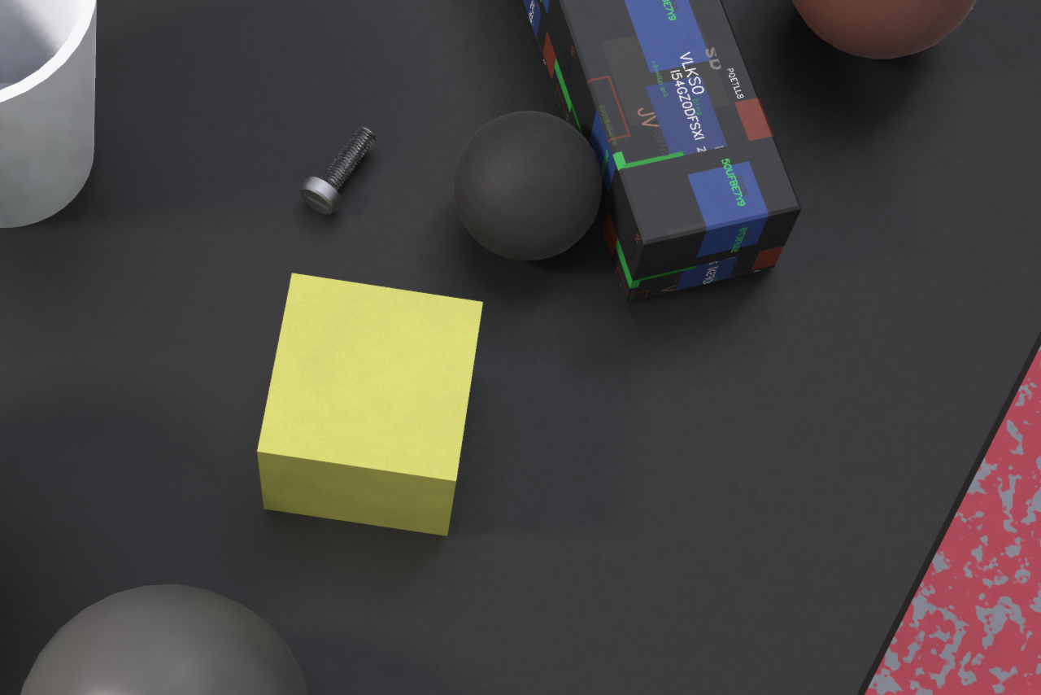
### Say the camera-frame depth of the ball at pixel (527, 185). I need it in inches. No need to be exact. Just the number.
19

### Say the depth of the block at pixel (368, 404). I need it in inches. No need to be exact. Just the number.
18

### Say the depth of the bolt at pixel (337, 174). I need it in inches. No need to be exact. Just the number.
21

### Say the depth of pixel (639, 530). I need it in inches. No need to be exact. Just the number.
20

